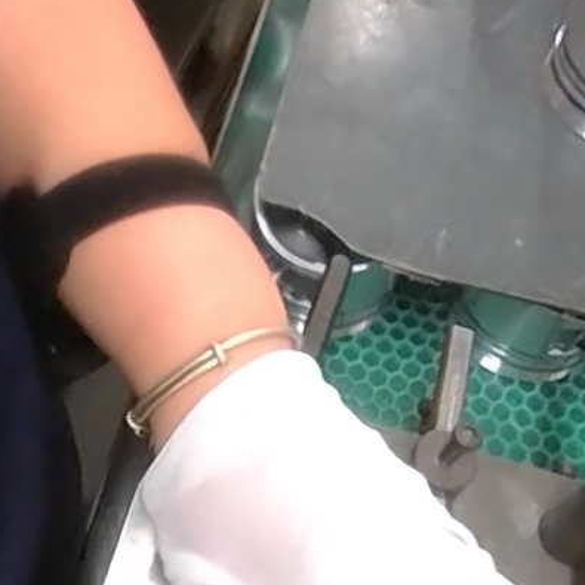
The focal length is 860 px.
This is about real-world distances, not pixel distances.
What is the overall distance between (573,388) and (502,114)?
0.549 ft

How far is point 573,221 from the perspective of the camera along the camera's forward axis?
1.555 ft

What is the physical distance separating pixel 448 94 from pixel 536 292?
13.3 centimetres

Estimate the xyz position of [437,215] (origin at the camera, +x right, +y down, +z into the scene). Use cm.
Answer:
(7.4, -4.0, 46.0)

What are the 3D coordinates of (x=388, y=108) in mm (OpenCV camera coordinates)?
(54, -105, 502)

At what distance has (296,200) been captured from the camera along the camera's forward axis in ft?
1.52

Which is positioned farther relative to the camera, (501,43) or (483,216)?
(501,43)

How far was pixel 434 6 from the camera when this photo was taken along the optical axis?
0.55 m

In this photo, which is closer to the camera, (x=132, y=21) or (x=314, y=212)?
(x=132, y=21)

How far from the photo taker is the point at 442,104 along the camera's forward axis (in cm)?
50.3

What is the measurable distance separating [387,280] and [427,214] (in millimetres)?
79

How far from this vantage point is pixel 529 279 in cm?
44.7

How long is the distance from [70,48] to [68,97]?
0.061ft

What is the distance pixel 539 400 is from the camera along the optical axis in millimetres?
526

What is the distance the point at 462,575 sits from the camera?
24.9 cm

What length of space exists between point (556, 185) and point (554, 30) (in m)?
0.11

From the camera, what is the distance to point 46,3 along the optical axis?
305 millimetres

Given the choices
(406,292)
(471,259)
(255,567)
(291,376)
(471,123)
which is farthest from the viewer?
(406,292)

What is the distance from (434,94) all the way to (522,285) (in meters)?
0.13

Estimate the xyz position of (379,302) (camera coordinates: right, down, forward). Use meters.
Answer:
(0.052, 0.006, 0.539)

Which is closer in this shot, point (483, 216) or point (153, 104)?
point (153, 104)

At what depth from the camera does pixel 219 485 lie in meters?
0.25

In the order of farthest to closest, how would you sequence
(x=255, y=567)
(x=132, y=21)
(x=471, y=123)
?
(x=471, y=123)
(x=132, y=21)
(x=255, y=567)
